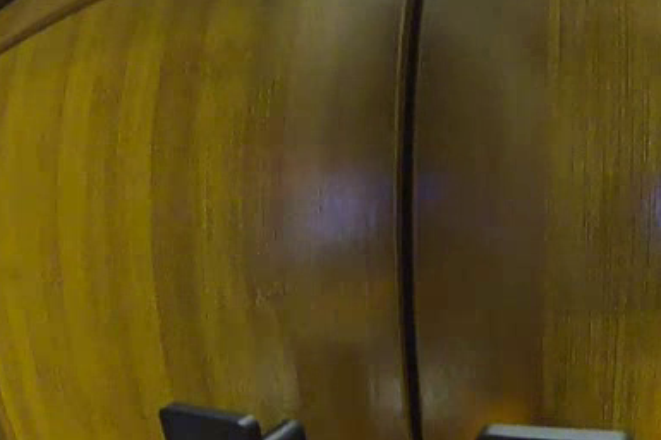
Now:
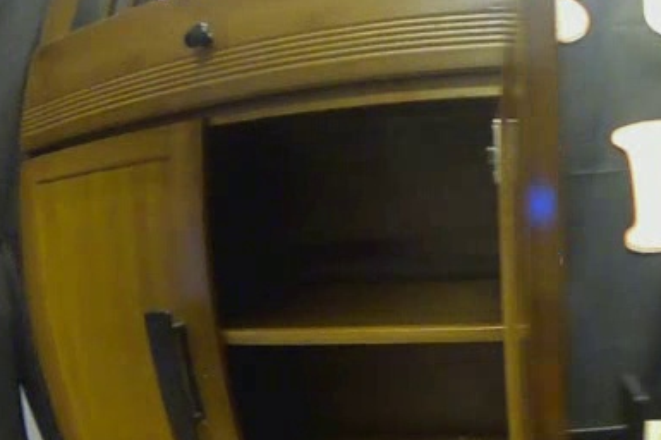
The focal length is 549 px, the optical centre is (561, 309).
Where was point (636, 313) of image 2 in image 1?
out of view
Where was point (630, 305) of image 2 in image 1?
out of view
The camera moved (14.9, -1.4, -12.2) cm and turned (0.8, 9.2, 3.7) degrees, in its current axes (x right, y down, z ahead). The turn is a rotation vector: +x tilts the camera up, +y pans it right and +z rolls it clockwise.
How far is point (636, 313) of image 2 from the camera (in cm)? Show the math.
Same point in image 1: out of view, so can't triangulate
Estimated depth ~ 116.3 cm
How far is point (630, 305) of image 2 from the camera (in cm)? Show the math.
Same point in image 1: out of view, so can't triangulate
Estimated depth ~ 115.9 cm
